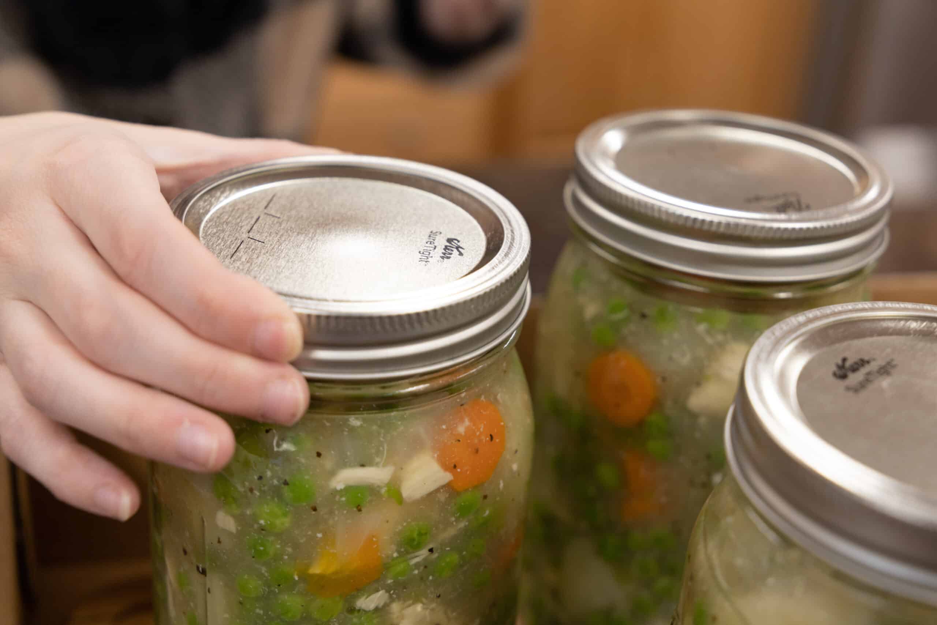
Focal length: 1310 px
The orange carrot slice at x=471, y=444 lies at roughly 0.327 metres from the camera.
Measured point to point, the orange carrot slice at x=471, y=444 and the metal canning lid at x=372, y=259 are 0.053 metres apart.
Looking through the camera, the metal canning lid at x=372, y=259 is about 0.328 metres away.
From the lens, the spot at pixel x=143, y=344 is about 0.295 metres away.
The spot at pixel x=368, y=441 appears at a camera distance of 0.315 metres.
